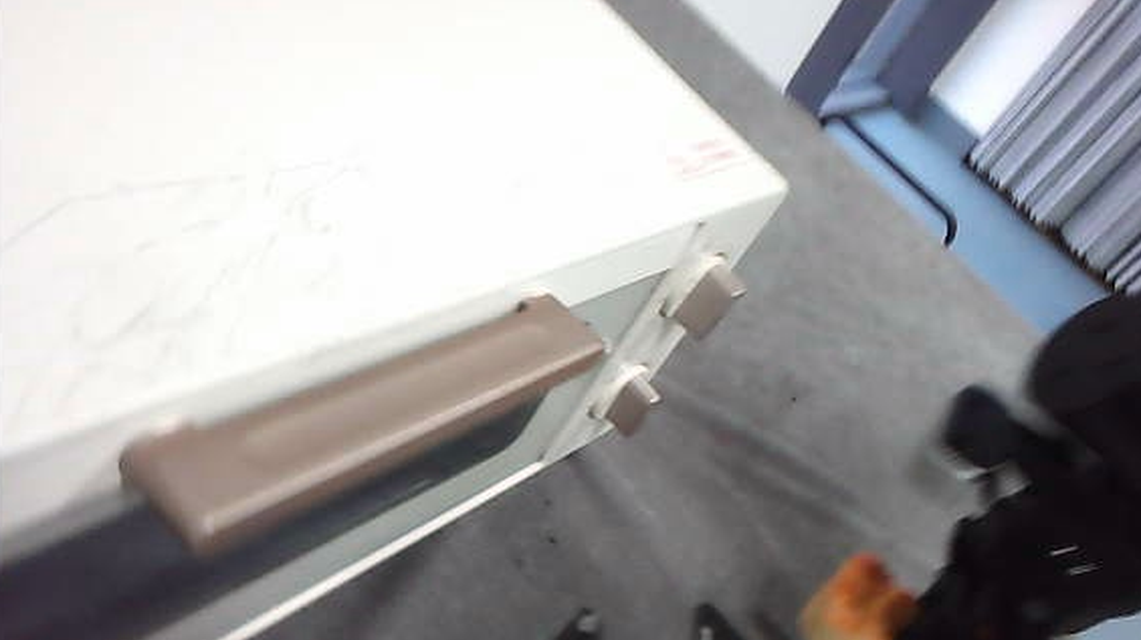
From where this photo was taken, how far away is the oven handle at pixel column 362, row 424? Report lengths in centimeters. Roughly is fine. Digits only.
22
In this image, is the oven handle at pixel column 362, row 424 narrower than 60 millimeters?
yes
